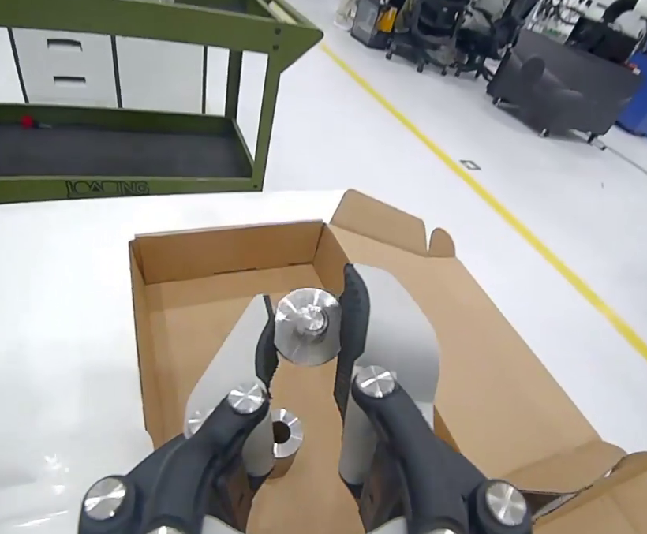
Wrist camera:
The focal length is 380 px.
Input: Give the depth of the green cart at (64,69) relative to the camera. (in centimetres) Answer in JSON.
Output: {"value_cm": 150.7}
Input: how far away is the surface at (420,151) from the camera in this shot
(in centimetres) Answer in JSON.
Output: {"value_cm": 238.8}
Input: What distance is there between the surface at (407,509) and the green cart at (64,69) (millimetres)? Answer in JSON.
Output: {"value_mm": 1962}
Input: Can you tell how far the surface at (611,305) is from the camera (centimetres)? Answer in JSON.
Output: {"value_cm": 164.7}
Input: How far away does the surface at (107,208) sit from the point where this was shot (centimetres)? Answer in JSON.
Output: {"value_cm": 50.5}
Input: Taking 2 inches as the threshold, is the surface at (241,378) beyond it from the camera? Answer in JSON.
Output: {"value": true}
